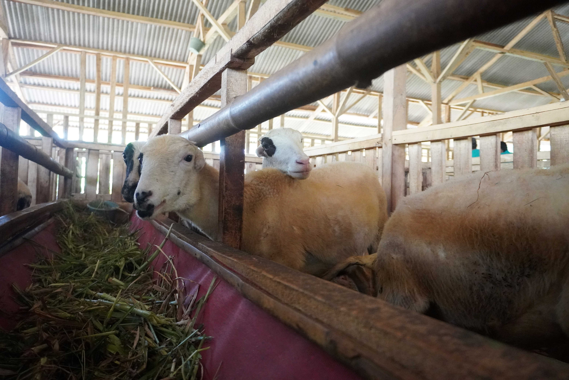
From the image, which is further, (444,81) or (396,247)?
(444,81)

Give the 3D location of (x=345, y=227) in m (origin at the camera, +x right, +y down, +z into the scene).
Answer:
(0.61, 0.38, 3.17)

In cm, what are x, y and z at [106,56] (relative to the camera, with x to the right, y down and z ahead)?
(-755, -564, 1328)

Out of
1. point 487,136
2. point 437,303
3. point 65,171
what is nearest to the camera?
point 437,303

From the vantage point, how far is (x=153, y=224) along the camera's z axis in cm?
315

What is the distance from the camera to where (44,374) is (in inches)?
44.4

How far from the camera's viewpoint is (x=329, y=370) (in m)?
0.77

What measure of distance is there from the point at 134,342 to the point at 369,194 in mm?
2938

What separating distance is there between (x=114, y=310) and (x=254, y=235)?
121 centimetres

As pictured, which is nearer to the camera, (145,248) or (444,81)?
(145,248)

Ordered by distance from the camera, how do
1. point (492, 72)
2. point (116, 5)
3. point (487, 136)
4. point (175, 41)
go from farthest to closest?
point (492, 72)
point (175, 41)
point (116, 5)
point (487, 136)

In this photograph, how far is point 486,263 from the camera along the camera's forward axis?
1.45m

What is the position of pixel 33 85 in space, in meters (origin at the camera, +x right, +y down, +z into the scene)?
(-12.52, -5.19, 15.59)

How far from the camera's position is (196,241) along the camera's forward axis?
2035 mm

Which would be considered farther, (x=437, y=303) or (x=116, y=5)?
(x=116, y=5)

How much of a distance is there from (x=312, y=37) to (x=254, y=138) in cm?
917

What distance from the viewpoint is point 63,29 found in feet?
36.7

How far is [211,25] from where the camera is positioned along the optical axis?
450 inches

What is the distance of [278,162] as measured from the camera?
355cm

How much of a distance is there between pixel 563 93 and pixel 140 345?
1402cm

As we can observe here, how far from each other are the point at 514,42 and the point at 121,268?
13.1 metres

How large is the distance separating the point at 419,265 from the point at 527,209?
58cm

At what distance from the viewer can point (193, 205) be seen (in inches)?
108
